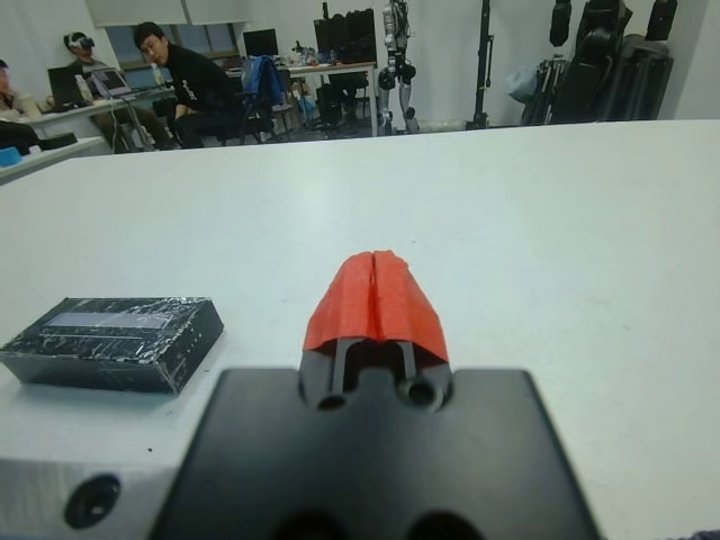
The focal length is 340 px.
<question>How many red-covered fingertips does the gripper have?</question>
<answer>Two</answer>
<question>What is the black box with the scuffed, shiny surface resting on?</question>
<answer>The black box is resting on a white tabletop.</answer>
<question>hey which is further back, the point at column 56, row 285 or the spot seen at column 107, row 321</question>
<answer>point at column 56, row 285</answer>
<question>How much distance lies between the spot seen at column 107, row 321 and the point at column 56, row 285, point to point? Use cm. Number only.</question>
<answer>15.3</answer>
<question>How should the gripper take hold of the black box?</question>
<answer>Grip it across its narrower side, near the middle.</answer>
<question>From this vantage point, how far off is the point at column 591, row 160? Use cm. Number only.</question>
<answer>43.8</answer>
